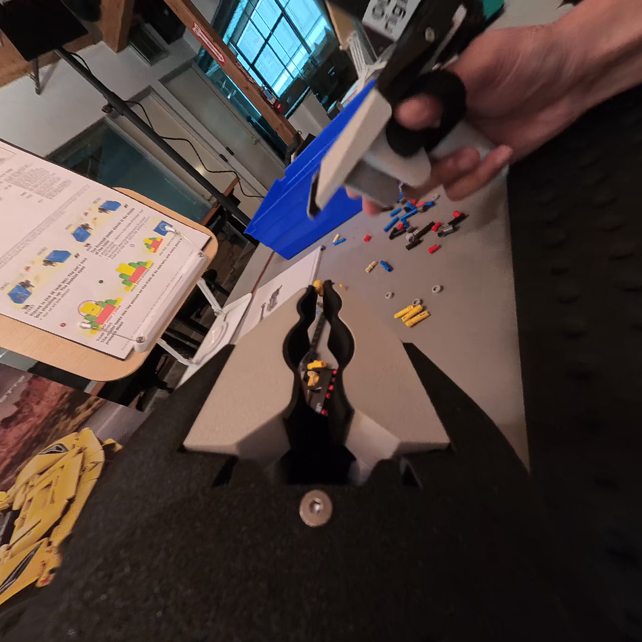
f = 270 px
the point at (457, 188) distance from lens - 21 cm
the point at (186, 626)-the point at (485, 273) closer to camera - the point at (186, 626)
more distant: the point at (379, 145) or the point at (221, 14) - the point at (221, 14)
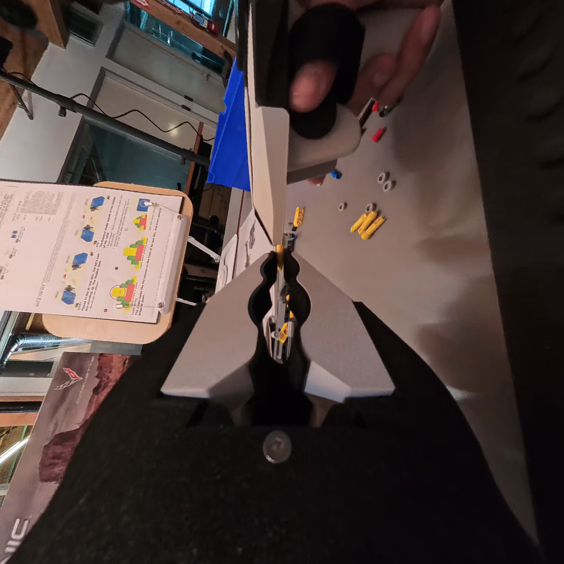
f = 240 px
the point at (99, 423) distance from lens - 6 cm
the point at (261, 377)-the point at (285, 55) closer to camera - the point at (261, 377)
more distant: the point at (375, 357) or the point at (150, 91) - the point at (150, 91)
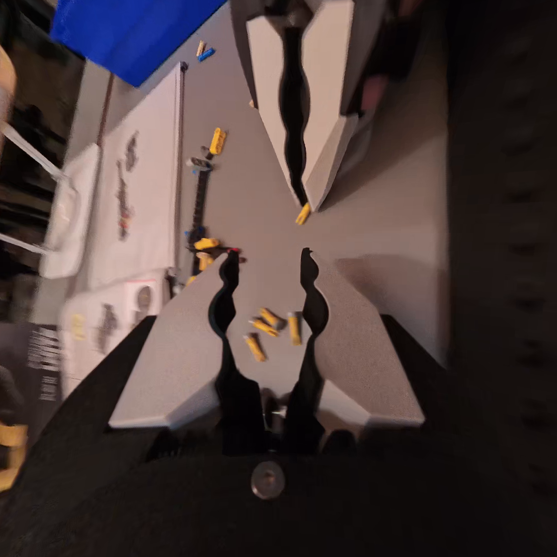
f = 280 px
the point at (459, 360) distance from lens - 12 cm
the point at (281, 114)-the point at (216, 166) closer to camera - the point at (281, 114)
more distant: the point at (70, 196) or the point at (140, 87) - the point at (70, 196)
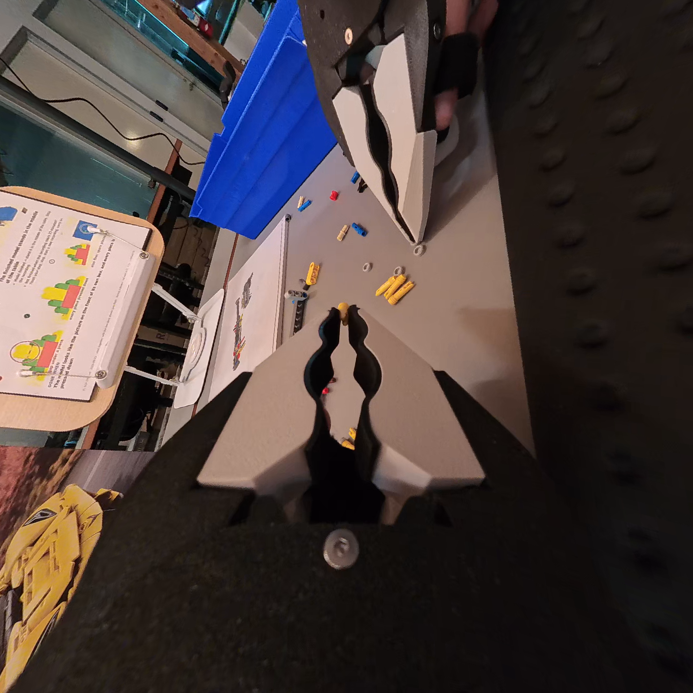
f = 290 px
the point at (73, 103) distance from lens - 344 cm
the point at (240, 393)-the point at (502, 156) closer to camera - the point at (240, 393)
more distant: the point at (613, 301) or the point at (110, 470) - the point at (110, 470)
